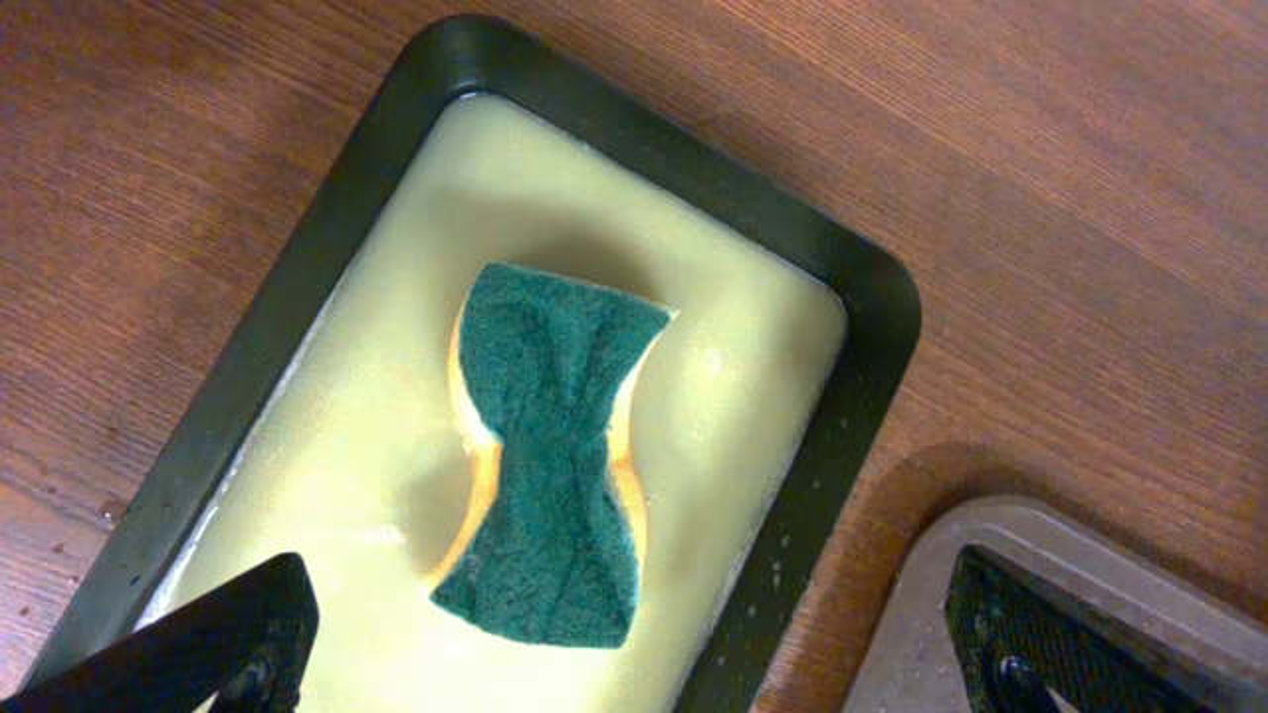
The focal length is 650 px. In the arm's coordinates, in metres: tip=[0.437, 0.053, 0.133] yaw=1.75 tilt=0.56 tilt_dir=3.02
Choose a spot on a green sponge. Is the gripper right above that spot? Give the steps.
Green sponge: at (557, 335)
Going straight down, the gripper lands at: (569, 488)
Offset right in the image ≈ -0.005 m
Offset up in the image ≈ 0.049 m
Image right, in the arm's axes = (cos(yaw), sin(yaw)) = (cos(1.75), sin(1.75)) = (-0.178, 0.984)
Image up, in the arm's axes = (-sin(yaw), cos(yaw)) = (-0.984, -0.178)
Move = offset right × image right + offset up × image up = -0.005 × (-0.178, 0.984) + 0.049 × (-0.984, -0.178) = (-0.047, -0.014) m
Goal = tip + move = (0.437, 0.053) + (-0.047, -0.014) = (0.390, 0.039) m
Length of the move = √((-0.047)² + (-0.014)²) = 0.049 m
Lined up (within 0.02 m)? 0.049 ≥ 0.02, so no
